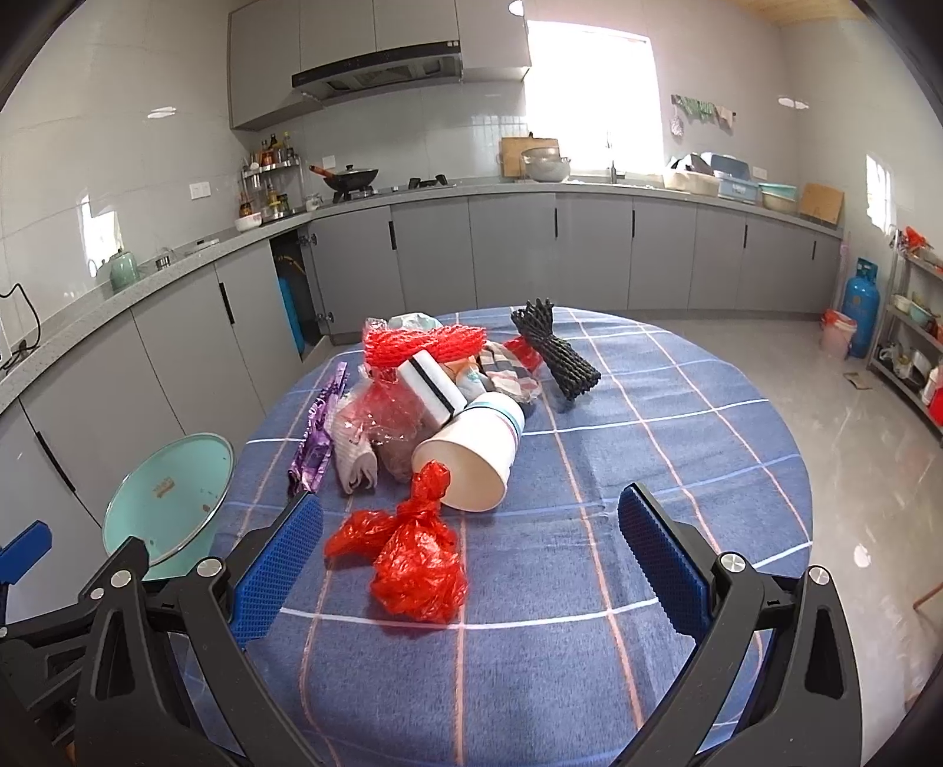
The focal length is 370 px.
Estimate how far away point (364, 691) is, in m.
0.140
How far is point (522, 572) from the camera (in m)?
0.211
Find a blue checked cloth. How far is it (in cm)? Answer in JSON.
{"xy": [561, 651], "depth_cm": 15.6}
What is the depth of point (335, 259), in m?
1.719
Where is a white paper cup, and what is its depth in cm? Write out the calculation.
Location: (476, 446)
Opposite edges: (452, 420), (506, 489)
Size in the image = √((506 - 452)² + (489 - 420)²) = 88 px
Physical size ≈ 6.1 cm
Depth = focal length · physical size / size in the image = 370 · 6.1 / 88 = 25.6 cm
